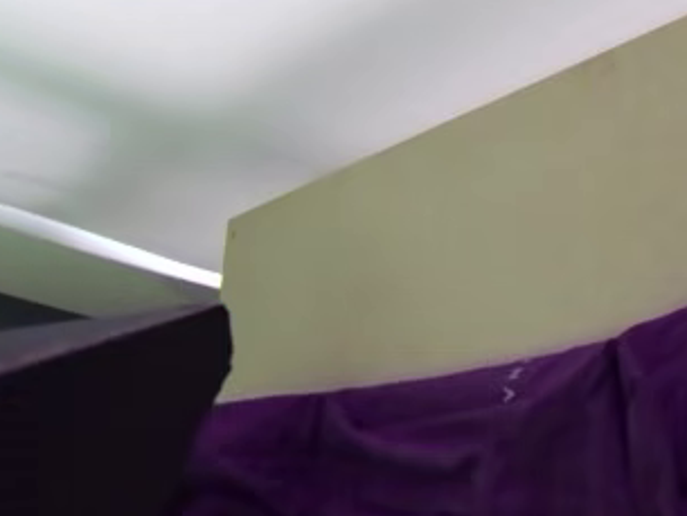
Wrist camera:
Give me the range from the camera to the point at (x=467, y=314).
24.8 in
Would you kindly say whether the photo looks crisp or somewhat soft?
The photo looks somewhat soft and blurry, with little fine detail.
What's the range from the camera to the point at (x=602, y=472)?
18.4 in
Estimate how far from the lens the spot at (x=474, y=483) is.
22.0 in
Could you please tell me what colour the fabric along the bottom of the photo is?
The fabric is purple.
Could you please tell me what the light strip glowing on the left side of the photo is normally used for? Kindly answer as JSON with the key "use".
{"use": "lighting up a space"}
